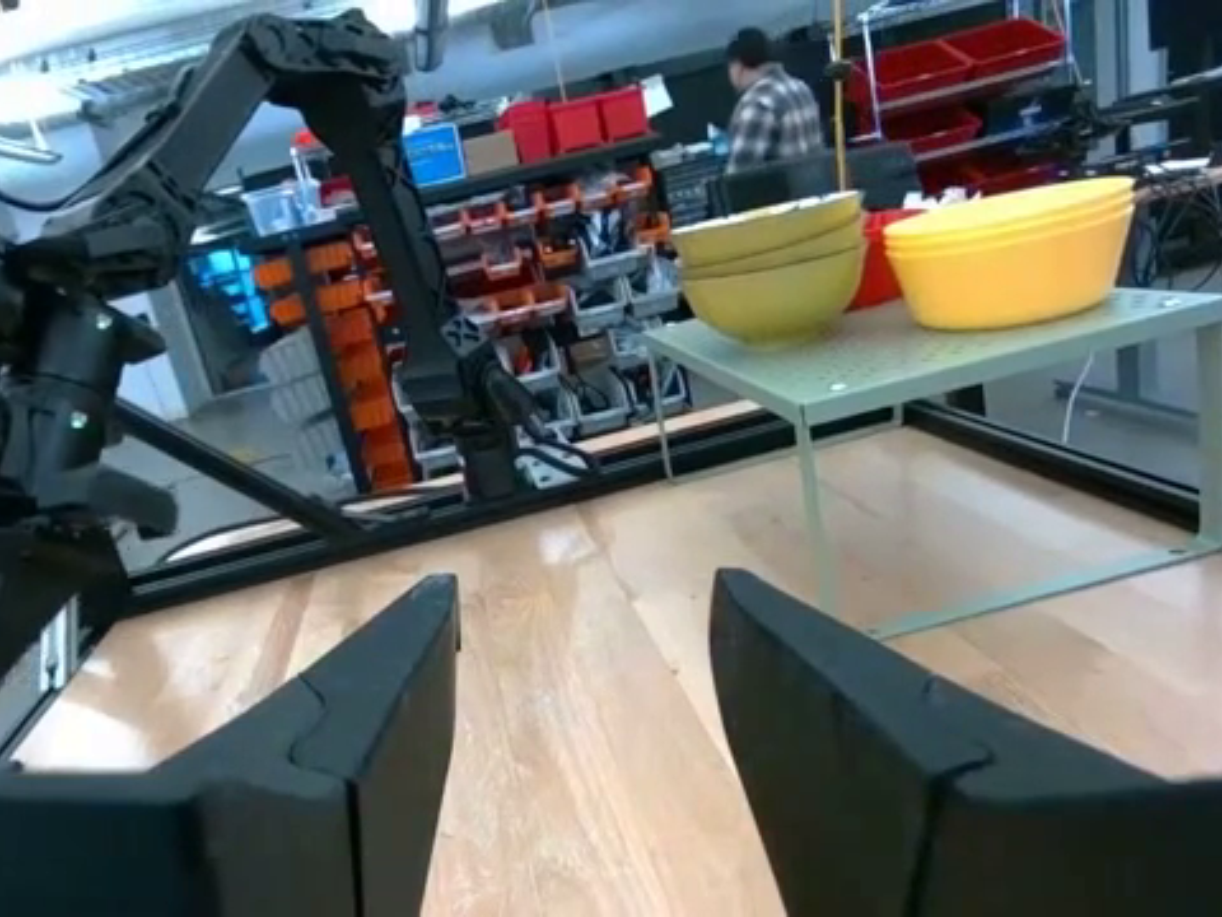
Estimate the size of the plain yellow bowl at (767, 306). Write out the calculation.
Physical size ~ 9.2 cm
Edges: (698, 317), (856, 287)
Size in the image = sqrt((856 - 698)**2 + (317 - 287)**2) = 161 px
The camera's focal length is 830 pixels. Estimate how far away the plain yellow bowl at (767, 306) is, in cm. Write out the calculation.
Distance = focal length * physical size / size in the image = 830 * 9.2 / 161 = 47.4 cm
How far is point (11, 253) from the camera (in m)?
0.425
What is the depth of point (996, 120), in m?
3.646
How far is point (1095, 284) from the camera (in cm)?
39.9
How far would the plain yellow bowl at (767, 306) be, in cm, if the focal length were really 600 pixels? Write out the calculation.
Distance = focal length * physical size / size in the image = 600 * 9.2 / 161 = 34.3 cm
